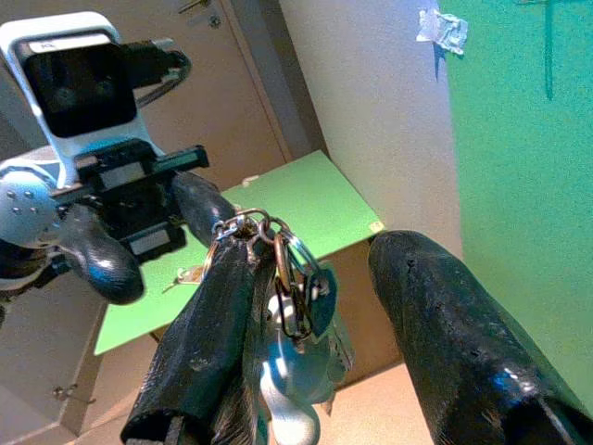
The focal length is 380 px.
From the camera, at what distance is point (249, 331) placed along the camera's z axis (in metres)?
0.069

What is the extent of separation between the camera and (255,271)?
0.273 ft

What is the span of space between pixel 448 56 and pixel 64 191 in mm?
265

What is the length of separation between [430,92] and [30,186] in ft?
1.021

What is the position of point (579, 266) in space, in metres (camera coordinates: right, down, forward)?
(0.161, 0.027, 0.212)

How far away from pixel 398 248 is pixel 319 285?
0.029m

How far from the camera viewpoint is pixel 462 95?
275 mm

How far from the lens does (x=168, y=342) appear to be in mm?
64

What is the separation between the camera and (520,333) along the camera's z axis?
6.1 cm

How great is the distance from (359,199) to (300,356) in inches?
30.93

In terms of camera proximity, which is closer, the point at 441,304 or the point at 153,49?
the point at 441,304

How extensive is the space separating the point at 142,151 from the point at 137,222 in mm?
36

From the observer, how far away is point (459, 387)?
6.1cm

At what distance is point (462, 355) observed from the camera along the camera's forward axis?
0.060 m

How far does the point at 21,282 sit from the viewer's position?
28.1cm

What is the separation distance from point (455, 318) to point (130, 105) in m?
0.182

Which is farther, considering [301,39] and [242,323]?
[301,39]

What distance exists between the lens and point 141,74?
186mm

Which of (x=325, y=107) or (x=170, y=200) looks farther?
(x=325, y=107)

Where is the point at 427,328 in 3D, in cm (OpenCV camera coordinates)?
(2.4, 2.0, 6.9)

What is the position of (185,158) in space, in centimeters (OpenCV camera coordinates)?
(-6.0, -3.3, 20.3)

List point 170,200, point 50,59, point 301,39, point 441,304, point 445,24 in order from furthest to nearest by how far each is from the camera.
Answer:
point 301,39, point 445,24, point 170,200, point 50,59, point 441,304

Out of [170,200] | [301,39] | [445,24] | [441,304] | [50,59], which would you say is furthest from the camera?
[301,39]
